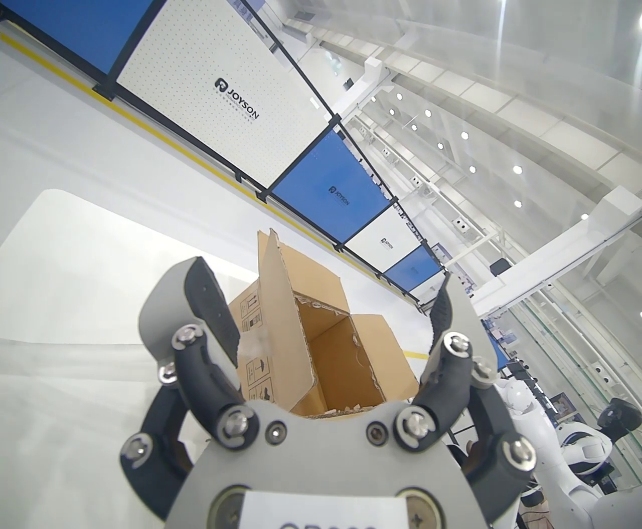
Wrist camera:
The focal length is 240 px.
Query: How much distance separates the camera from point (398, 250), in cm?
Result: approx. 403.1 cm
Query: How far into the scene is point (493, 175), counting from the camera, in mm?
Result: approx. 5909 mm
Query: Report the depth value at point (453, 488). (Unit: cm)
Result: approx. 5.0 cm
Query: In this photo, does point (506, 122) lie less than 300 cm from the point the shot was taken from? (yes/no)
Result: no
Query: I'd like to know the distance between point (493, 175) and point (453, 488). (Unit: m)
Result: approx. 7.581 m
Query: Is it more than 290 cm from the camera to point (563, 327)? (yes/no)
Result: yes
